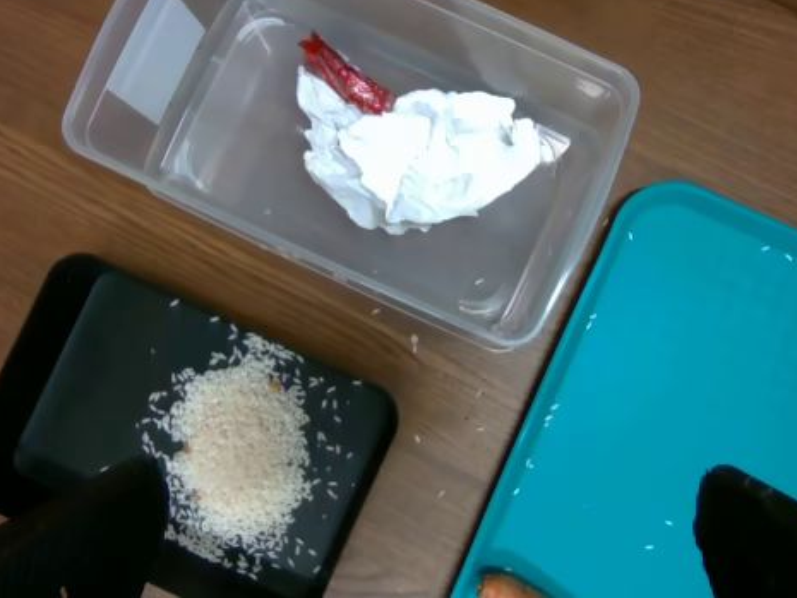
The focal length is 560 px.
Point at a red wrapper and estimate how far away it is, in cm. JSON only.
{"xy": [343, 71], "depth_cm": 39.4}
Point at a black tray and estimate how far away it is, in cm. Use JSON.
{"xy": [12, 418], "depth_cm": 40.7}
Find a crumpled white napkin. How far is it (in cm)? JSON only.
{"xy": [422, 153], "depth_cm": 39.0}
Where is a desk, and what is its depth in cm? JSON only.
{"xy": [449, 393], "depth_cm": 42.4}
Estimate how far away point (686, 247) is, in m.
0.429
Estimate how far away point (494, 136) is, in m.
0.407
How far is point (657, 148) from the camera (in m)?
0.438
